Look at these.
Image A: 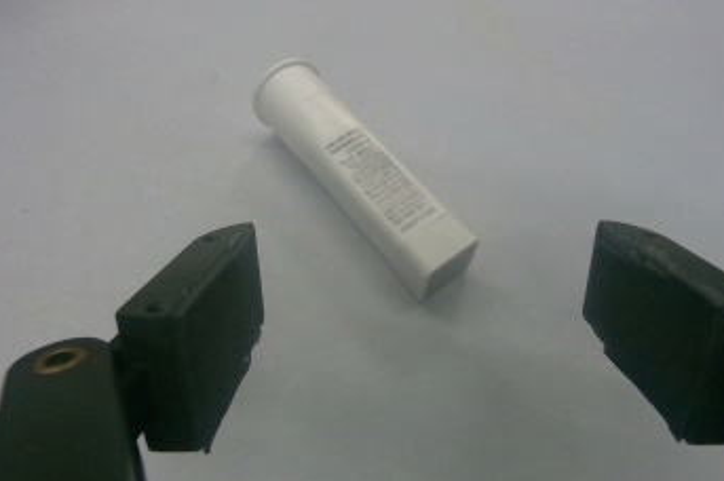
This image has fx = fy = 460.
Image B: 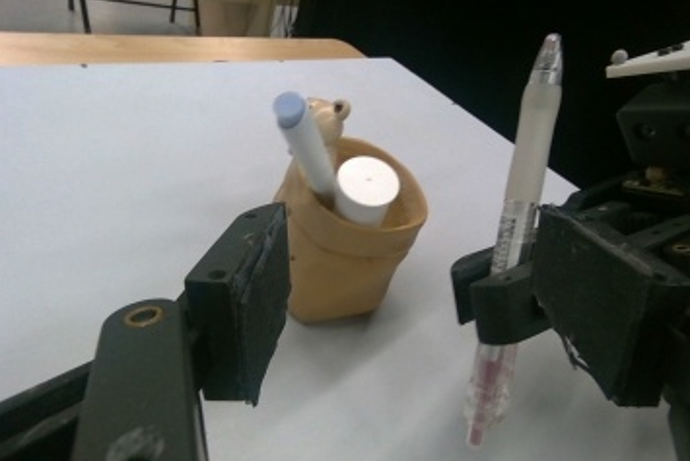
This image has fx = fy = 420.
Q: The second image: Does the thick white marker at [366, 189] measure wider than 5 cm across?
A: no
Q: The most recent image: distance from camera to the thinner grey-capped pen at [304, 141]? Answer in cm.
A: 15.2 cm from the camera.
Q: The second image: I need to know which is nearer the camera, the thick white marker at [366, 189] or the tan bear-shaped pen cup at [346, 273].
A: It looks like the thick white marker is nearer.
